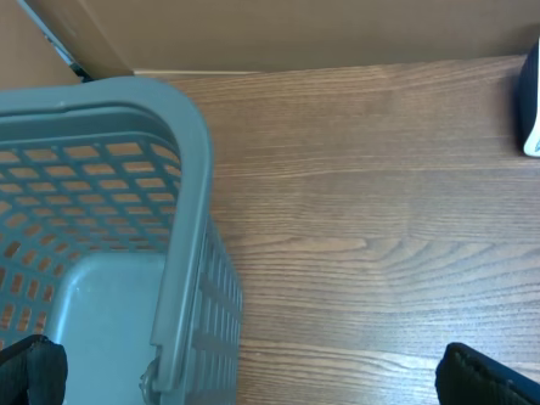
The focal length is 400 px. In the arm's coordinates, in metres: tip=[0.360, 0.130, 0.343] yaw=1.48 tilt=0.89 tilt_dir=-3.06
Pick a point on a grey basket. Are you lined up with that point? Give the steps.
Grey basket: pixel (22, 208)
Where the gripper would land if lowered vertically: (317, 387)
Gap right in the image ≈ -0.266 m
Gap up in the image ≈ 0.158 m
Image right, in the arm's axes = (cos(yaw), sin(yaw)) = (cos(1.48), sin(1.48)) = (0.091, 0.996)
Image up, in the arm's axes = (-sin(yaw), cos(yaw)) = (-0.996, 0.091)
Move = gap right × image right + gap up × image up = -0.266 × (0.091, 0.996) + 0.158 × (-0.996, 0.091) = (-0.182, -0.251) m
Target = tip + move = (0.360, 0.130) + (-0.182, -0.251) = (0.178, -0.121) m
Distance to move = √((-0.182)² + (-0.251)²) = 0.310 m
Lined up (within 0.02 m)? 0.310 ≥ 0.02, so no
